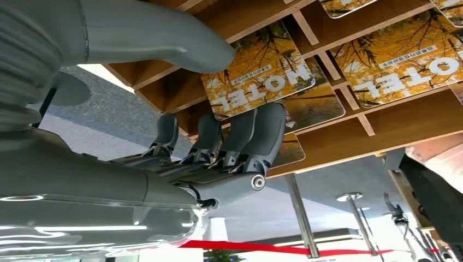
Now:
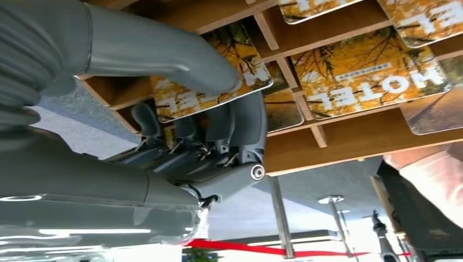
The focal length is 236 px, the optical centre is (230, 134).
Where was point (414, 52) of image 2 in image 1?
[460, 32]
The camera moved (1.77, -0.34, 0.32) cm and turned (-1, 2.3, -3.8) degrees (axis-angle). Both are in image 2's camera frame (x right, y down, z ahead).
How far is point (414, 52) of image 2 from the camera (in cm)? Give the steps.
Same point in image 1: (460, 32)
Lens distortion: small
Corrected for the turn = (460, 32) rotated by (1, -2.3, 3.8) degrees = (450, 46)
Parallax in x = 450 - 414 = 36 px
Pixels from centre = 450 - 230 = 220 px
Depth = (focal length · move right - pixels from centre · move ahead) / parallax = (236 · 1.77 - 220 · 0.32) / 36 = (417.72 - 70.4) / 36 = 347.32 / 36 = 9.6 cm
